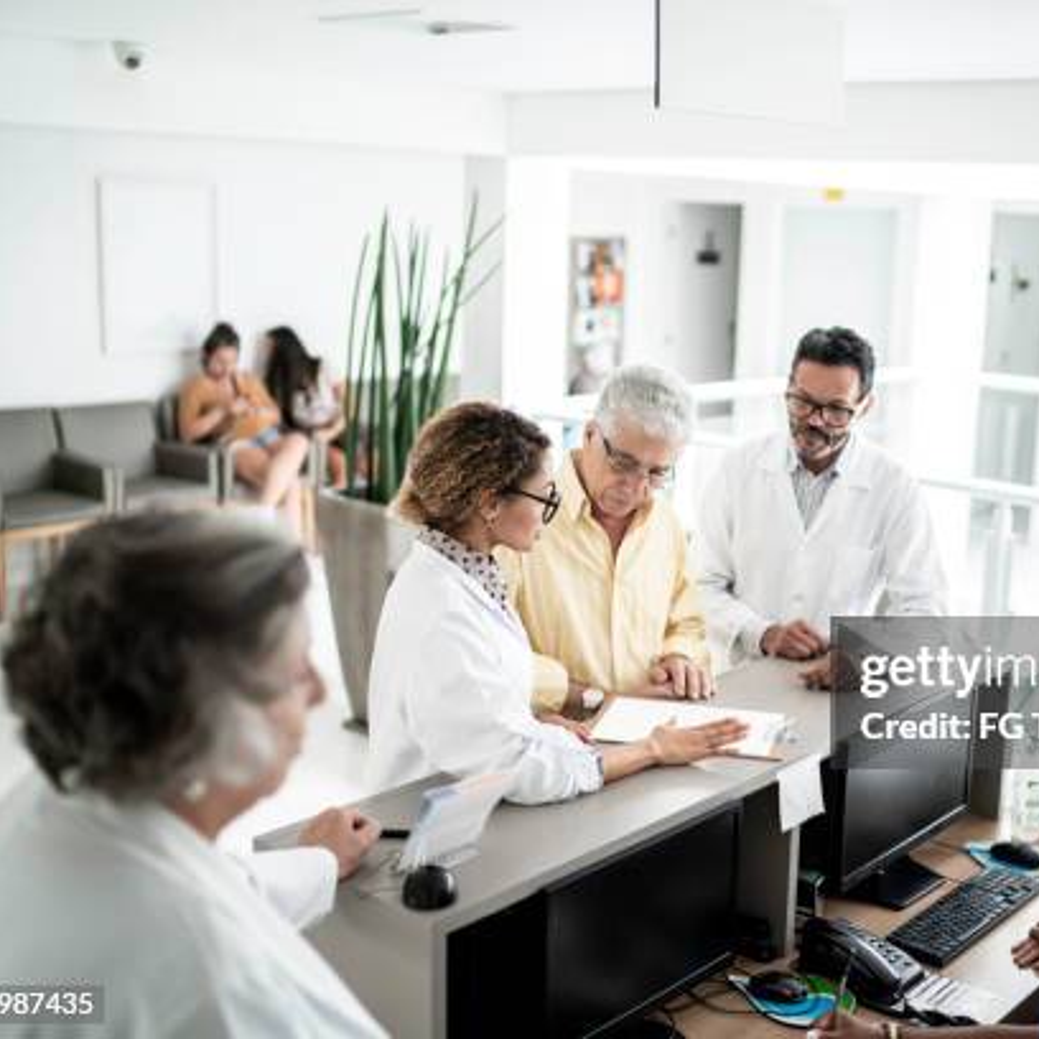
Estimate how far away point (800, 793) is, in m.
2.215
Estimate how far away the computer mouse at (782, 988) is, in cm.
215.2
